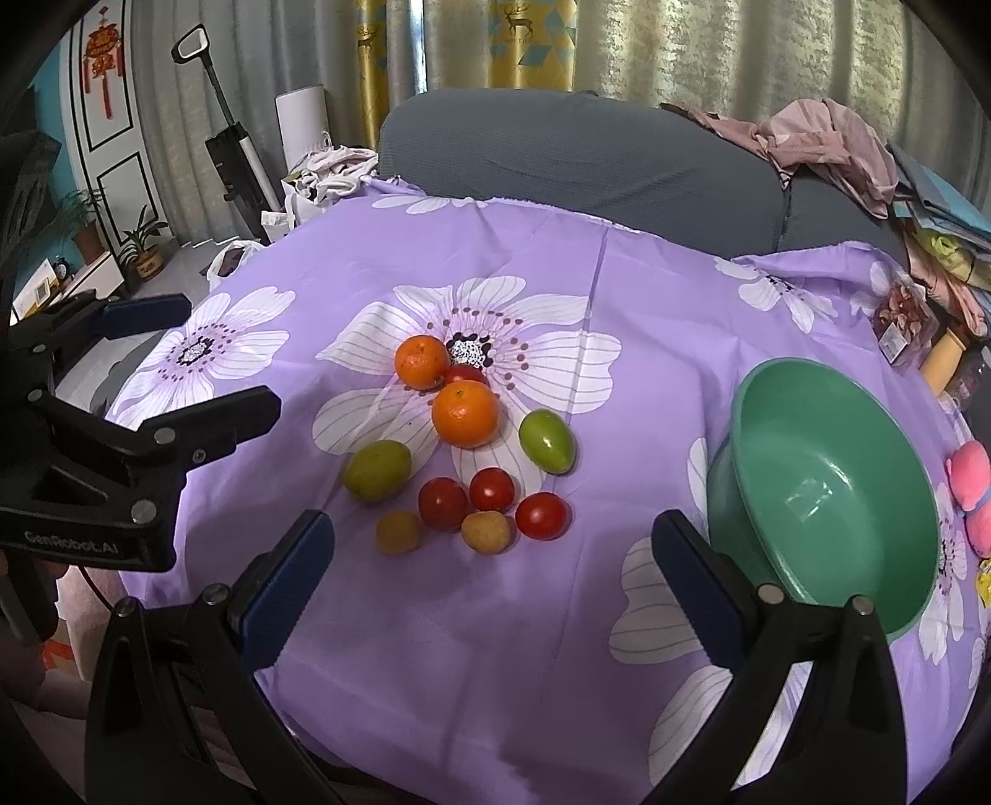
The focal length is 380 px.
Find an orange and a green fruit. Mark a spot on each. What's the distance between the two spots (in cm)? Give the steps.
Orange: at (466, 406), depth ≈ 23.6 cm
Green fruit: at (545, 437), depth ≈ 23.3 cm
Offset across the image ≈ 5.3 cm
Depth offset = 23.6 − 23.3 = 0.3 cm
Total distance = √(offset across the image² + depth offset²) = √(5.3² + 0.3²) = 5.3 cm
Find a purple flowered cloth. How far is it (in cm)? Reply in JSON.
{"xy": [542, 672], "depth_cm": 15.1}
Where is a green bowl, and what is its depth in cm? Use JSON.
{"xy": [803, 426], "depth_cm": 23.3}
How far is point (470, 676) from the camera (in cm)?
14.5
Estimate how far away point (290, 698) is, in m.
0.12
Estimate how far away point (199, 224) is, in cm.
142.5
